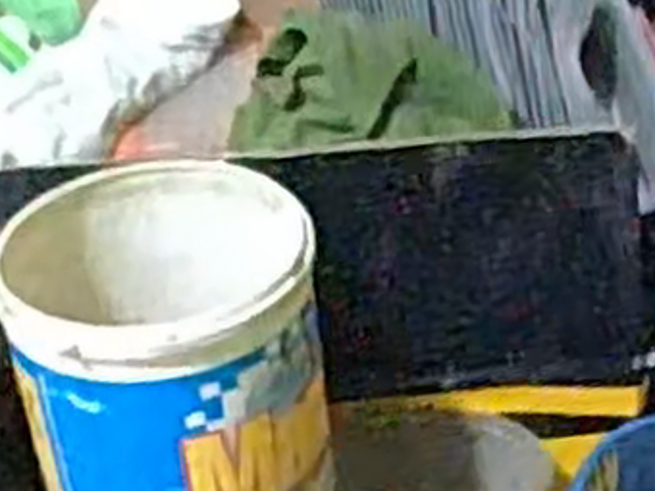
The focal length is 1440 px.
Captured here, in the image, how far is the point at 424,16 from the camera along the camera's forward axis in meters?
0.99

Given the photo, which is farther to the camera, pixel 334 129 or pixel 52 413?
pixel 334 129

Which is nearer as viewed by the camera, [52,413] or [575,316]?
[52,413]

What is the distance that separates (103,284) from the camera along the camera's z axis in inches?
35.18

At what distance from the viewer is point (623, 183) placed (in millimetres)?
921

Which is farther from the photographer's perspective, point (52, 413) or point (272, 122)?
point (272, 122)

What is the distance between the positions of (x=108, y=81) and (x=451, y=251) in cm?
29.9

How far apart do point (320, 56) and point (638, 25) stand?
23.4 cm

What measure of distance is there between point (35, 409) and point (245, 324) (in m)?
0.14

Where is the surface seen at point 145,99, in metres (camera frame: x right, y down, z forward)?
(-0.135, -0.109, 1.096)

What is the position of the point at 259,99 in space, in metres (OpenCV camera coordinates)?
(-0.046, -0.100, 0.997)

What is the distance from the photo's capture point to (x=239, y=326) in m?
0.78

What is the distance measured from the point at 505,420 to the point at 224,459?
0.865ft

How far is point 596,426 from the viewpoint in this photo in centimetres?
101.9

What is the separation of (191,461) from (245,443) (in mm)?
32

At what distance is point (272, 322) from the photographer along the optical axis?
79.5cm

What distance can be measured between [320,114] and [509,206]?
14.3cm

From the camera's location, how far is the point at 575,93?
1.01 meters

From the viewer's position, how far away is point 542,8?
3.277 feet

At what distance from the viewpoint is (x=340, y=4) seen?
38.23 inches

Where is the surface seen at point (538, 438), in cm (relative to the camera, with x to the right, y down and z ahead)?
(14.9, 13.6, 100.6)
